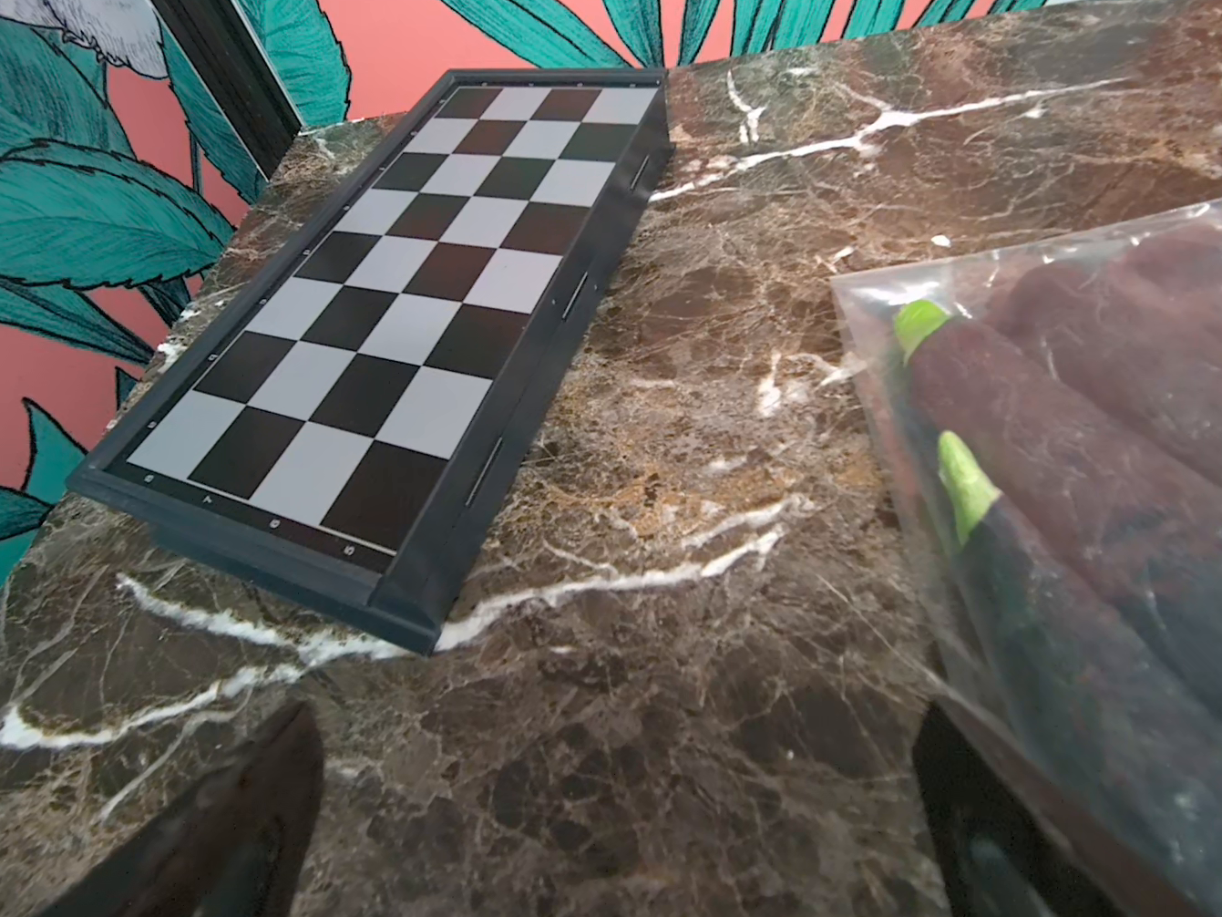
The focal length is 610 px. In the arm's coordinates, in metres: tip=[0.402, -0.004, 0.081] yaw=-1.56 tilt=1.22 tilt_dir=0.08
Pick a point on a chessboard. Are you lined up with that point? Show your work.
Chessboard: at (317, 457)
Where the gripper would land if it went straight down: (665, 817)
Gap right in the image ≈ -0.096 m
Gap up in the image ≈ 0.083 m
Image right, in the arm's axes = (cos(yaw), sin(yaw)) = (cos(-1.56), sin(-1.56)) = (0.011, -1.000)
Image up, in the arm's axes = (-sin(yaw), cos(yaw)) = (1.000, 0.011)
Move = gap right × image right + gap up × image up = -0.096 × (0.011, -1.000) + 0.083 × (1.000, 0.011) = (0.082, 0.097) m
Target = tip + move = (0.402, -0.004) + (0.082, 0.097) = (0.484, 0.093) m
Distance to move = √(0.082² + 0.097²) = 0.127 m
Lined up (within 0.02 m)? 0.127 ≥ 0.02, so no
